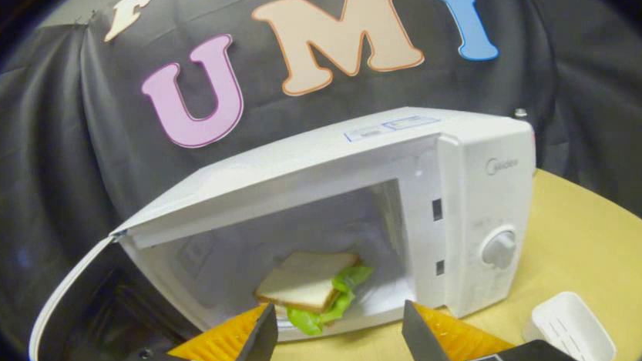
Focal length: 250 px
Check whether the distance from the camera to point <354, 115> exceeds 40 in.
no
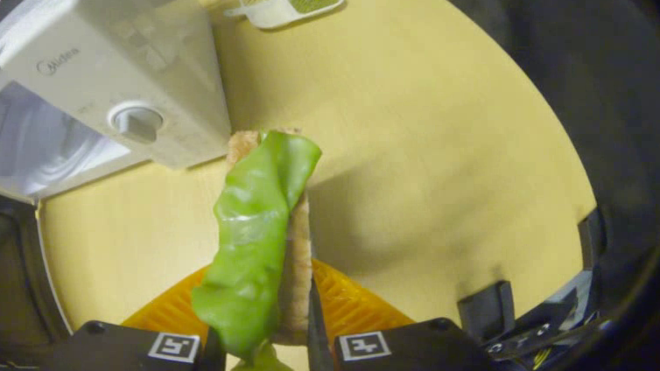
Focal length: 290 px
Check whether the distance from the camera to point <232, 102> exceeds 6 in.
yes
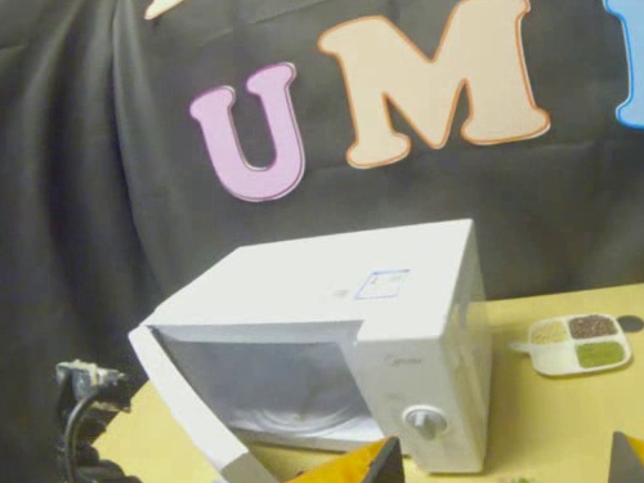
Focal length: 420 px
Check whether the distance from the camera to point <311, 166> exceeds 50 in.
no
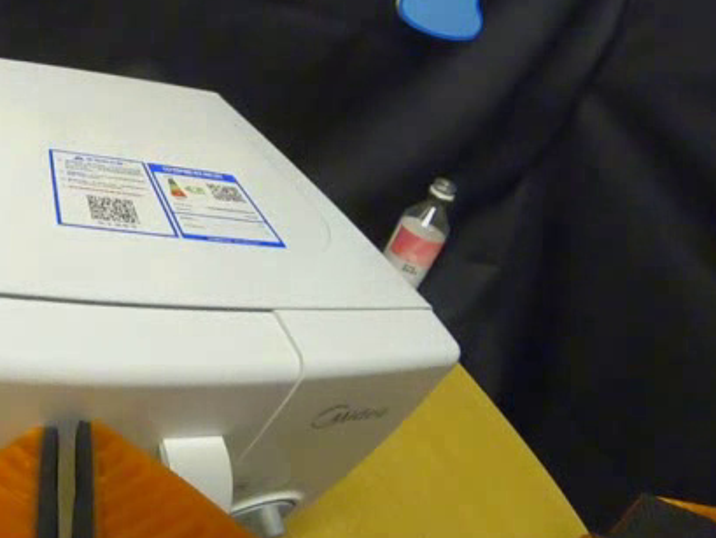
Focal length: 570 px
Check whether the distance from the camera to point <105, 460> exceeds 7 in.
no
